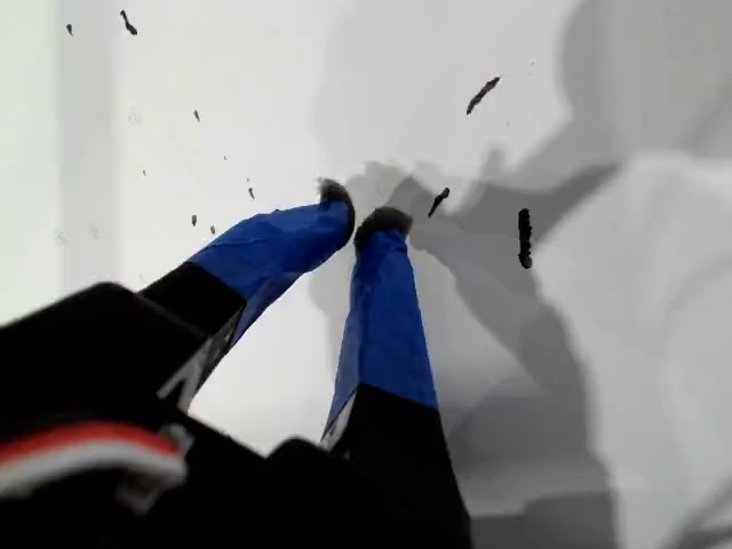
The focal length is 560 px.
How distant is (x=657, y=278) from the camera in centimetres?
15.4

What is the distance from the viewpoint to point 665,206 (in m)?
0.149

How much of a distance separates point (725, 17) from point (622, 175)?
4.2 centimetres

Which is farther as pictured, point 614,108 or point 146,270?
point 146,270

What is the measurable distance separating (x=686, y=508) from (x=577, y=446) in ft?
0.110

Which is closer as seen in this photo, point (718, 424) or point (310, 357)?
point (718, 424)

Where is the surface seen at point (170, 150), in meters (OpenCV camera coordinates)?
(-0.076, -0.049, 0.222)

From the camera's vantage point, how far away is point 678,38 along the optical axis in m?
0.138

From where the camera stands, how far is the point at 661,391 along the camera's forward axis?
6.35 inches

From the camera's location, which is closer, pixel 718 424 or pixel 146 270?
pixel 718 424

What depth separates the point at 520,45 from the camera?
0.155 metres

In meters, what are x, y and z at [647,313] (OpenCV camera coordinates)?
(0.080, 0.011, 0.158)

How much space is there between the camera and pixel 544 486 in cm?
18.6

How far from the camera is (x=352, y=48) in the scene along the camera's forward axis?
178 millimetres

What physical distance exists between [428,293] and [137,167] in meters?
0.133

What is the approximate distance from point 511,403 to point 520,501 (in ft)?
0.118

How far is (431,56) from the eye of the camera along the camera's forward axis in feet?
0.549

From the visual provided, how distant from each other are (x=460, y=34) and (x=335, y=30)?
0.041 m

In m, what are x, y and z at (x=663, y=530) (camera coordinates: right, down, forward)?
(0.091, 0.078, 0.172)

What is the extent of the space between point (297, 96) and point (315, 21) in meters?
0.024

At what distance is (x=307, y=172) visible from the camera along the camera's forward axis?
197 mm
